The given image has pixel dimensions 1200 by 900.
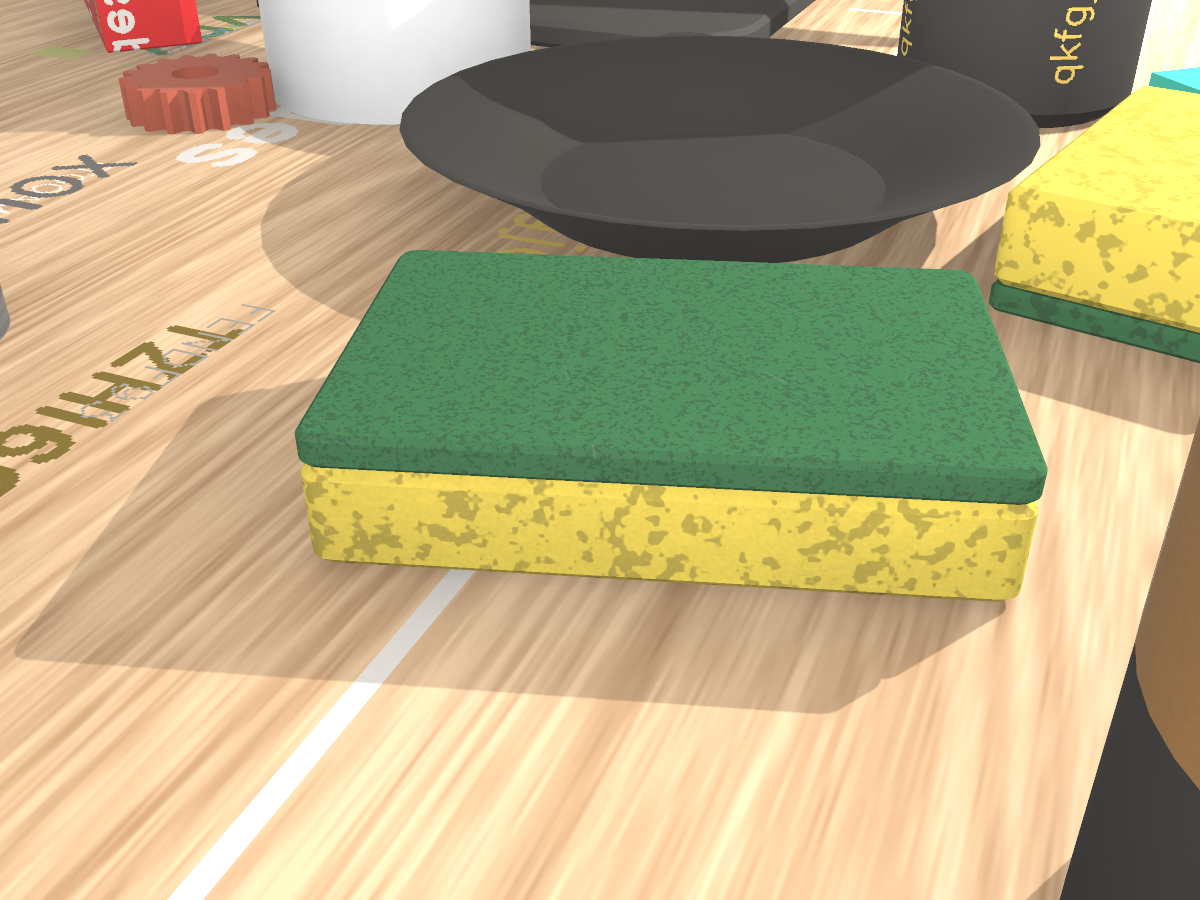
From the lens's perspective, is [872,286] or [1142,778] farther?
[872,286]

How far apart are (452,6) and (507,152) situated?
0.07 m

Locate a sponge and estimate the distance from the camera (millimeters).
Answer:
[677, 426], 184 millimeters

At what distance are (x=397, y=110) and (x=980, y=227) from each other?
183mm

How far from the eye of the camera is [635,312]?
217mm

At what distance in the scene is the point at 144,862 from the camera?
147 mm

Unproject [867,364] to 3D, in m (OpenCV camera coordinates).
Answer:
(0.043, -0.014, 0.200)

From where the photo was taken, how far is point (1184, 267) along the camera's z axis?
0.24m

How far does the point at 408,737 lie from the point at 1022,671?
0.09m

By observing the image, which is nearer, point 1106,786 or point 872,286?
point 1106,786

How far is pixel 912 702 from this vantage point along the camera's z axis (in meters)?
0.17

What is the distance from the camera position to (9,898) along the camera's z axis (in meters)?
0.14

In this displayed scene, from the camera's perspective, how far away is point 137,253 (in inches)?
11.92

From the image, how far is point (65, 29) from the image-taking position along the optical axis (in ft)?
1.63

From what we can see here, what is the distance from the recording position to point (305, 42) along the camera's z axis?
38.2 centimetres

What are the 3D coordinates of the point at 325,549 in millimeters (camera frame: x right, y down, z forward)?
(-43, 16, 193)

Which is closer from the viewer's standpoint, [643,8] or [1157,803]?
[1157,803]

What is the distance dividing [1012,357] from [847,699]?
112mm
